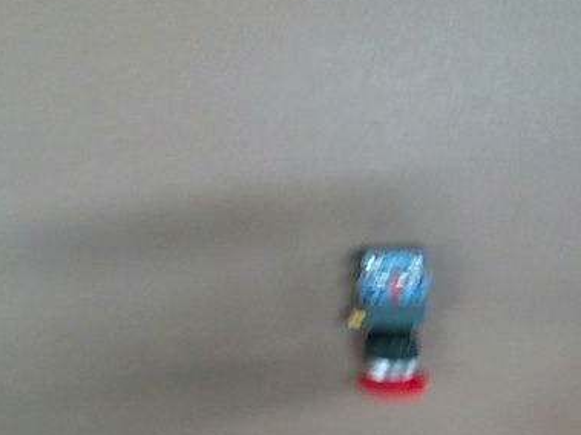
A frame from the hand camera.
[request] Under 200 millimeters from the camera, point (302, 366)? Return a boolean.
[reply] False
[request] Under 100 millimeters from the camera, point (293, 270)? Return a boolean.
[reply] False
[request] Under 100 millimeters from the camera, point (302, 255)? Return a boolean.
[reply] False
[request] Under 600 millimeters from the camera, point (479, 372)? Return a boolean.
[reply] True
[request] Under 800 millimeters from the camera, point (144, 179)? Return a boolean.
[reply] True
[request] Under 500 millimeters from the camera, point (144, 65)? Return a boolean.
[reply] True
